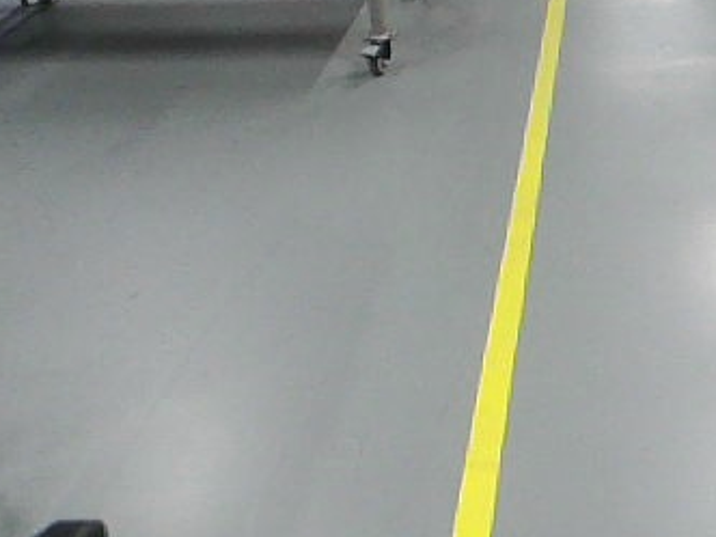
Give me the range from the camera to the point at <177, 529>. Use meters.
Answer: around 1.696 m
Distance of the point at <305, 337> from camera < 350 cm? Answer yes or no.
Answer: yes
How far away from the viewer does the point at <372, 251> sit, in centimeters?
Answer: around 237.2 cm
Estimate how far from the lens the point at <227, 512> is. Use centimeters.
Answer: around 171.4 cm
